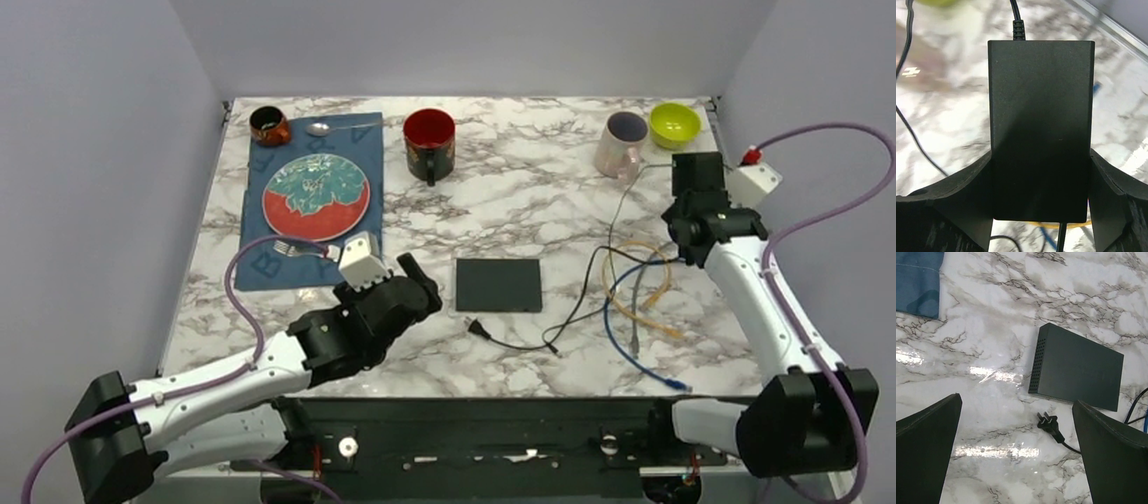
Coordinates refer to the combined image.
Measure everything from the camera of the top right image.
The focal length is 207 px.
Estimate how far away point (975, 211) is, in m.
0.095
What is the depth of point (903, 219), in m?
0.050
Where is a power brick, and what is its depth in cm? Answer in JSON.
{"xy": [1039, 126], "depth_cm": 11.9}
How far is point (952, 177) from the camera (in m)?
0.094
